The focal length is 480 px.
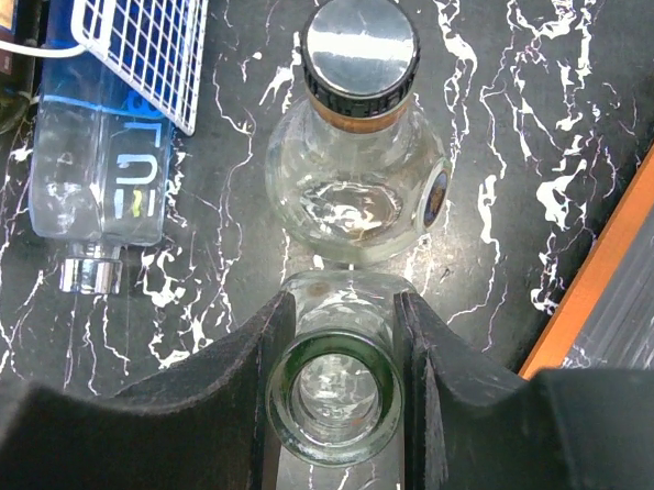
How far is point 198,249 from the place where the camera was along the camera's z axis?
366 mm

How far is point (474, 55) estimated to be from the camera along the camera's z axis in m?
0.366

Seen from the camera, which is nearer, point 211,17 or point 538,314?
point 538,314

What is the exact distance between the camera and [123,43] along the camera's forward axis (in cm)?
26.5

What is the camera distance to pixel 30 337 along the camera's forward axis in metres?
0.368

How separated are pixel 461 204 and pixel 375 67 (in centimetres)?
26.4

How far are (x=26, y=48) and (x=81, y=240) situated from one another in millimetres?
127

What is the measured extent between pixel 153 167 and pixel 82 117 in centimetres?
5.2

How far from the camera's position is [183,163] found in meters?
0.374

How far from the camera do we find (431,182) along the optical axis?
19.5cm

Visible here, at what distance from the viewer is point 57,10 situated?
308 mm

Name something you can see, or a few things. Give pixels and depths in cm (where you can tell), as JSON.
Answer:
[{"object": "upright clear glass bottle", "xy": [331, 400]}, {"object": "black cap", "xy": [361, 51], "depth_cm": 11.1}]

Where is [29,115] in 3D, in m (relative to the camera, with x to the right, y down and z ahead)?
(-0.224, -0.098, 0.380)

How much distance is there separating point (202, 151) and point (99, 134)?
0.237 feet

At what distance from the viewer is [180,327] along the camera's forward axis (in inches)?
14.28

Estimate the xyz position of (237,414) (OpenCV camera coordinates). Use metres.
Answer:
(-0.014, 0.028, 0.080)

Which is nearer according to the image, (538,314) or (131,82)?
(131,82)
